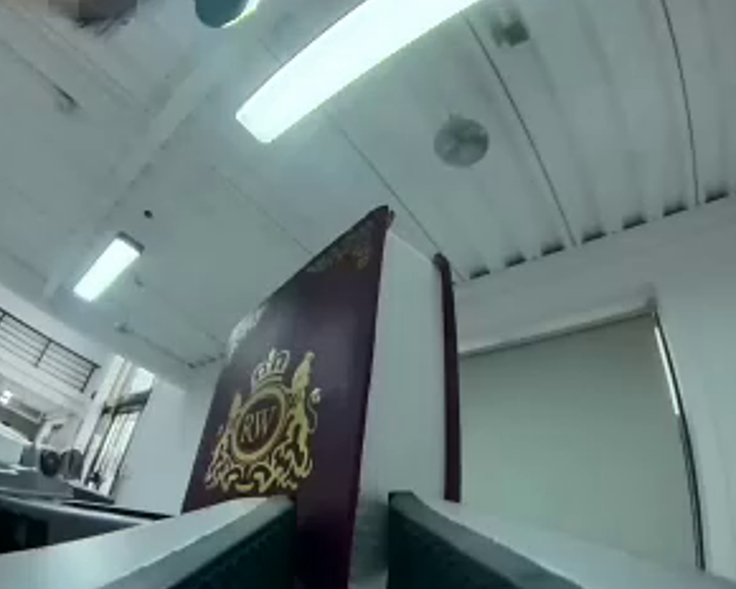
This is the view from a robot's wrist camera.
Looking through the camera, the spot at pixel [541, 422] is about 2020 millimeters away.
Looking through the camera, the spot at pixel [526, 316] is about 2206 millimeters away.
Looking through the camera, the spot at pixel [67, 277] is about 2958 millimeters away.
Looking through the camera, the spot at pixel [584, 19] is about 1197 millimeters away.
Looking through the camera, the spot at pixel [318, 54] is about 1150 millimeters away.
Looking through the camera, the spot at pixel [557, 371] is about 2106 millimeters away.
